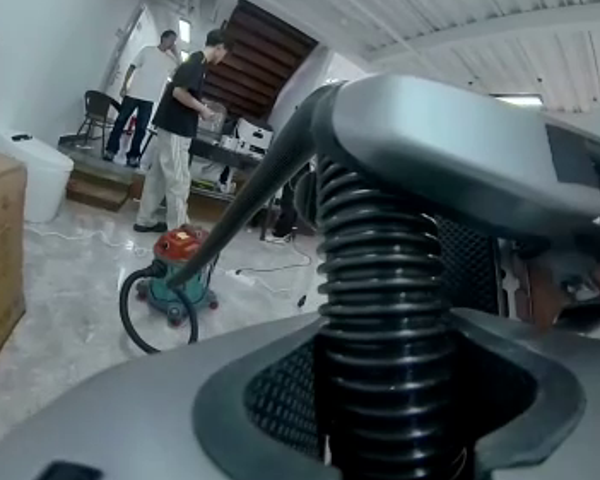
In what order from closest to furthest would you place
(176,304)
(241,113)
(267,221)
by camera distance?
1. (176,304)
2. (267,221)
3. (241,113)

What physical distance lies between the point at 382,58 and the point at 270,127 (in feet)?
6.780

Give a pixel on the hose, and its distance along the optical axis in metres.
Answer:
(383,332), 0.072 metres

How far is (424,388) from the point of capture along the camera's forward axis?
70 millimetres

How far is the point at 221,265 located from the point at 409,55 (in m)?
3.109

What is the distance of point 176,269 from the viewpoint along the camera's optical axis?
1.380m

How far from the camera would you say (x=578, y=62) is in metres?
1.120

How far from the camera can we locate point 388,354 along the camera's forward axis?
72mm

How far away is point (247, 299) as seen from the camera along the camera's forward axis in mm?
1917

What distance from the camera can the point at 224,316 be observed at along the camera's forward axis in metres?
1.662

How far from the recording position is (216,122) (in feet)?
12.127

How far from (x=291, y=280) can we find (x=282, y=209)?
4.812ft

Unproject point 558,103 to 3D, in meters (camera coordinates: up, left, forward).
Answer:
(1.671, -3.223, 1.891)

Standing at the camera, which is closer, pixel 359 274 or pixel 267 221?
pixel 359 274

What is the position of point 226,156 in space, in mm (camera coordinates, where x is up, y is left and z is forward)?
(816, 771, 2614)

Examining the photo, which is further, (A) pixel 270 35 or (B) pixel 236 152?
(A) pixel 270 35

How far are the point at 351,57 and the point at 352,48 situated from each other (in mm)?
126

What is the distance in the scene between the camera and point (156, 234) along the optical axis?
7.667ft
